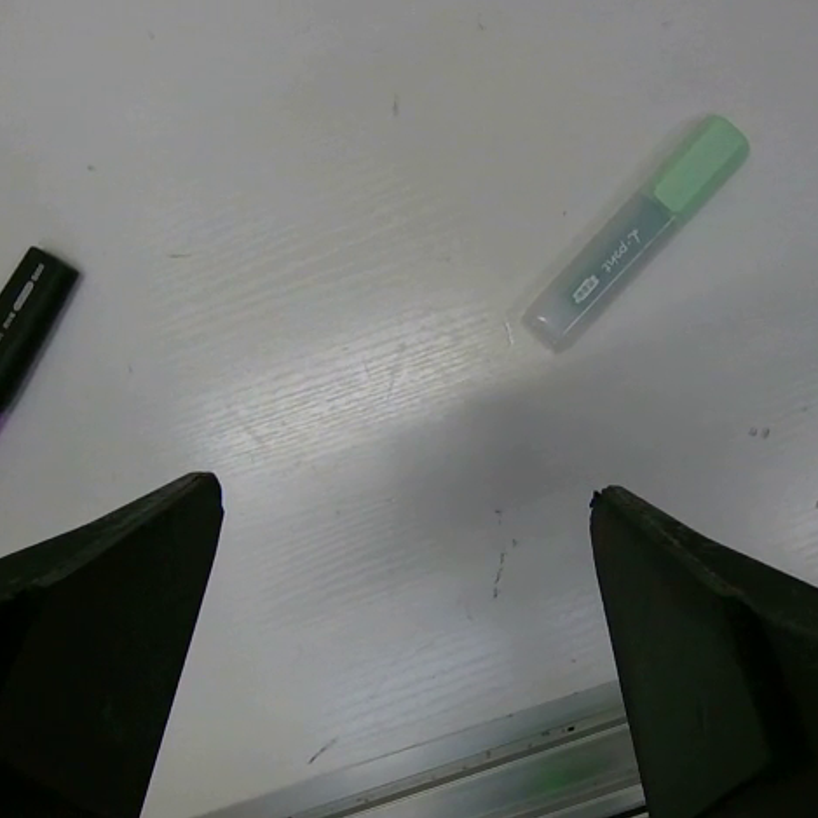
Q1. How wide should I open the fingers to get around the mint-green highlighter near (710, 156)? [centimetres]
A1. 2.3 cm, roughly.

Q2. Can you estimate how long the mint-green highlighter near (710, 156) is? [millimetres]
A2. It's 117 mm long.

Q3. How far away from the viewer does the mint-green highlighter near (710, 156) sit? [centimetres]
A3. 27.8 cm.

